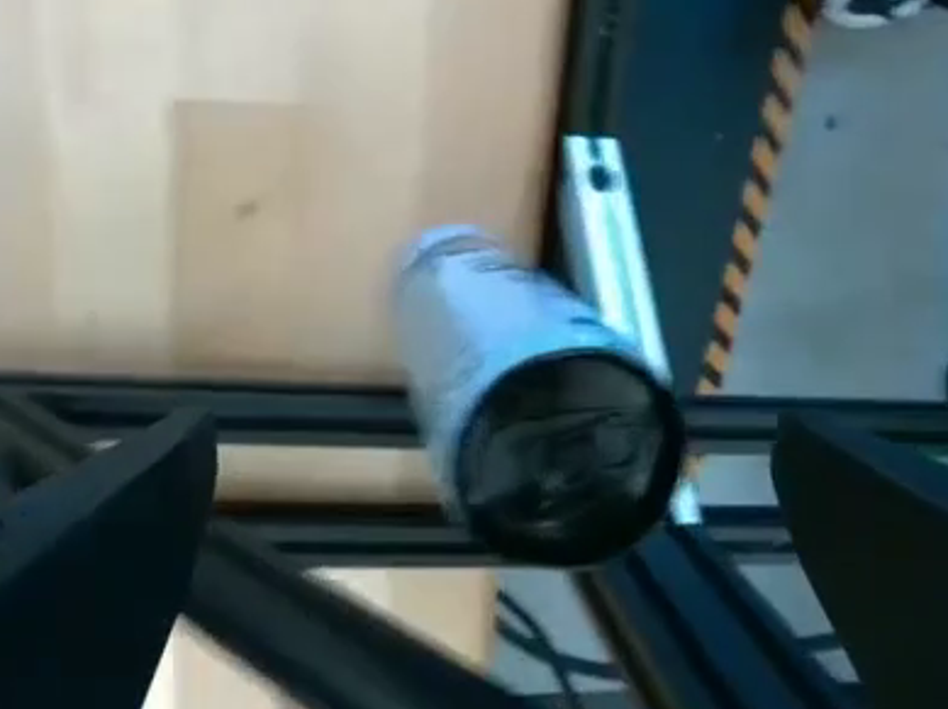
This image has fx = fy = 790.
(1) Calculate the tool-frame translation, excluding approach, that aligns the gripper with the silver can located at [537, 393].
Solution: right by 1.6 cm and down by 2.1 cm
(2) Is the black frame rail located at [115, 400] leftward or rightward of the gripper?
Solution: left
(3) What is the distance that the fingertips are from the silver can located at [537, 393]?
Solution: 6.3 cm
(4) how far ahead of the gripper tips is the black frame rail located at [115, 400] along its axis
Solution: 17.5 cm
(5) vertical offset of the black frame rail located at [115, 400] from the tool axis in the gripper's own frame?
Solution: down by 8.3 cm
